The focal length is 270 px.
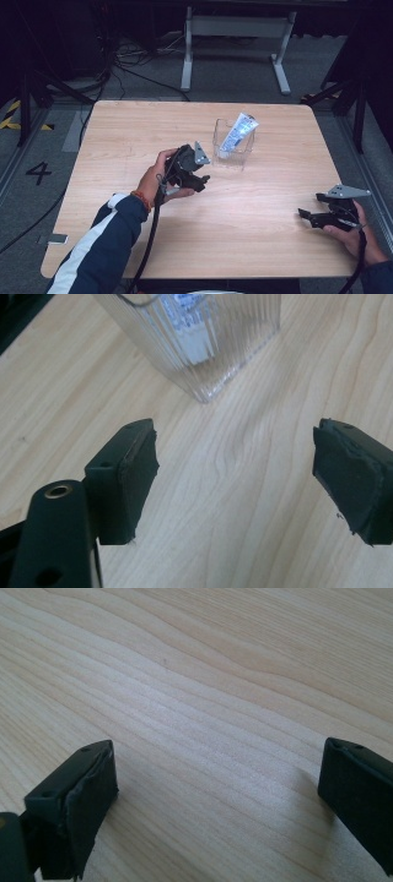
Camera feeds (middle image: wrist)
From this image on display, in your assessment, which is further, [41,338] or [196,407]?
[41,338]

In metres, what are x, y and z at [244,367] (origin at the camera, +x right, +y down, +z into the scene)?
(0.040, -0.062, 0.222)

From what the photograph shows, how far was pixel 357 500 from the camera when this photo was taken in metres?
0.077

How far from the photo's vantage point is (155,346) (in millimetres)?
167

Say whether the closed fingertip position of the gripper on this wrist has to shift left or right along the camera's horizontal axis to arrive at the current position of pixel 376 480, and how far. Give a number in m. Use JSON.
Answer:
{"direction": "right", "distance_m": 0.031}

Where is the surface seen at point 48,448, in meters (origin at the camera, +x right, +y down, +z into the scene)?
(-0.138, 0.007, 0.260)

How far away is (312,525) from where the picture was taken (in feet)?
0.537

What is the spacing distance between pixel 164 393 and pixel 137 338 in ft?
0.197

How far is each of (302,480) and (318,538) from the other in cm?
3.7

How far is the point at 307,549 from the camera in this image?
0.160 meters

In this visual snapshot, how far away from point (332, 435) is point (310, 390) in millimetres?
118

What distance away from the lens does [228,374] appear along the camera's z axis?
214mm

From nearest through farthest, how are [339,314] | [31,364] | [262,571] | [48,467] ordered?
[262,571] < [339,314] < [48,467] < [31,364]

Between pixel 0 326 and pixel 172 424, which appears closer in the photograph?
pixel 172 424

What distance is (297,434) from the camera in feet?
0.616

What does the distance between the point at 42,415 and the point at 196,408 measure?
16.5cm

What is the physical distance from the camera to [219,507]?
0.615 ft

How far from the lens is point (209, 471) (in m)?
0.200

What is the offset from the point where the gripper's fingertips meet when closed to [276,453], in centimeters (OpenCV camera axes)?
(4.0, 0.2, 7.5)

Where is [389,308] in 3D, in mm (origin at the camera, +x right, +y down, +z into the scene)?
(155, -107, 200)

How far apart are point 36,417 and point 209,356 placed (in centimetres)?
20.0

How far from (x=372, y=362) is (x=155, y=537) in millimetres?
206

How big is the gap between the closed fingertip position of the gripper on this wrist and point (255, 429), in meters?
0.093

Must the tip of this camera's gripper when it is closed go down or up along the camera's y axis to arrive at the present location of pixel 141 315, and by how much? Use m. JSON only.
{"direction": "up", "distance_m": 0.069}

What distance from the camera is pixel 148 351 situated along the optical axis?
20.8 centimetres

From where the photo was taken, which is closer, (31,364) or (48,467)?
(48,467)

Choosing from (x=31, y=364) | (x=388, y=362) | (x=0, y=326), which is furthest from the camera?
(x=0, y=326)
